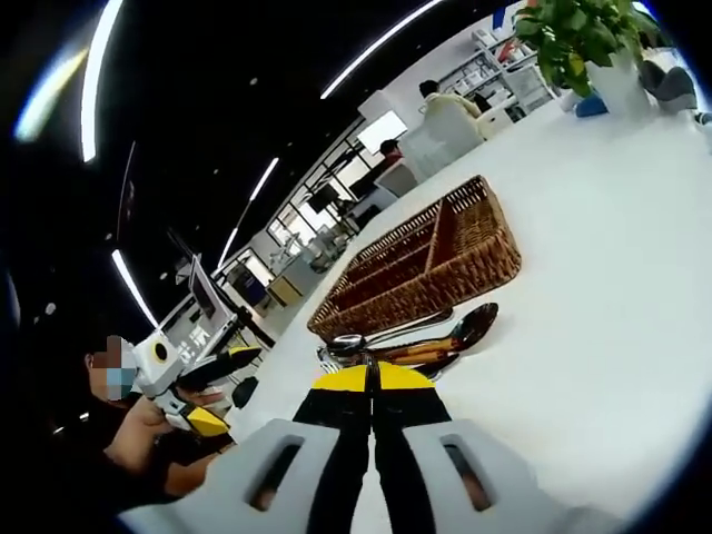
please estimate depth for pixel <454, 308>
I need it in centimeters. It's 25.1 cm away.
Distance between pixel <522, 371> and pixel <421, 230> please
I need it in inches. Roughly 12.0 in in a straight line.
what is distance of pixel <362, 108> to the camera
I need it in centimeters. Approximately 448.1 cm.
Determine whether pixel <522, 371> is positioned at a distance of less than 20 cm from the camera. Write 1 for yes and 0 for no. 1
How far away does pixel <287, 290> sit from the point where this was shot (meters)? About 4.807 m.
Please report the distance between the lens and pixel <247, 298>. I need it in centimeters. Somewhere near 541.9 cm.
